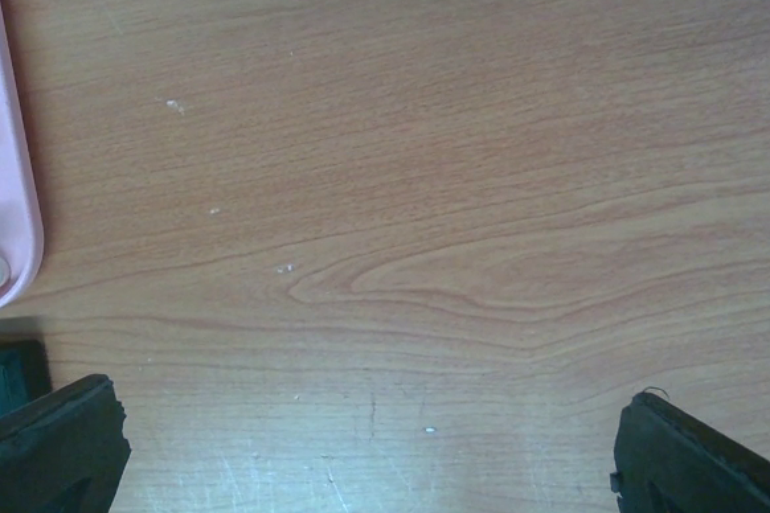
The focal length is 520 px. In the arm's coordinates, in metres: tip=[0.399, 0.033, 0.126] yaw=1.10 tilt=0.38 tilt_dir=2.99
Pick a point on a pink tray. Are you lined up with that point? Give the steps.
Pink tray: pixel (4, 228)
Where the gripper would land: (411, 289)
Offset right in the picture: about -0.179 m
Offset up in the picture: about 0.022 m
Picture right, in the arm's axes = (cos(yaw), sin(yaw)) = (cos(1.10), sin(1.10)) = (0.454, 0.891)
Picture up, in the arm's axes = (-sin(yaw), cos(yaw)) = (-0.891, 0.454)
Move = offset right * picture right + offset up * picture up = -0.179 * (0.454, 0.891) + 0.022 * (-0.891, 0.454) = (-0.101, -0.150) m
New position = tip + move = (0.399, 0.033) + (-0.101, -0.150) = (0.298, -0.117) m
Length of the move = sqrt((-0.101)^2 + (-0.150)^2) = 0.181 m
Lined up (within 0.02 m)? 0.181 >= 0.02, so no
